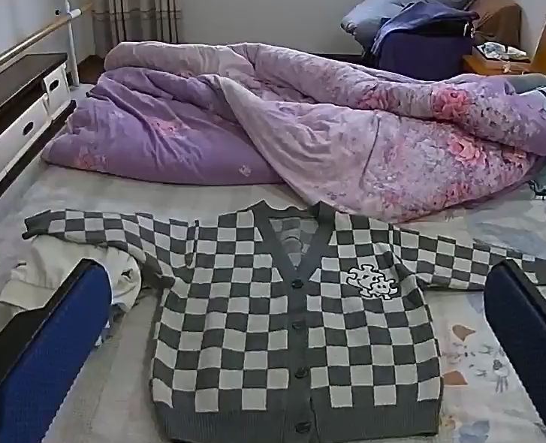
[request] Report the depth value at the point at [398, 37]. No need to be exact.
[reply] About 2.5 metres from the camera.
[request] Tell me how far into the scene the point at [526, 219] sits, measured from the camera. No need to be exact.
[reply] About 1.2 metres.
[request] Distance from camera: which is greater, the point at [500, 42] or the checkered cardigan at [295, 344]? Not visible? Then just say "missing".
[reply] The point at [500, 42], by depth.
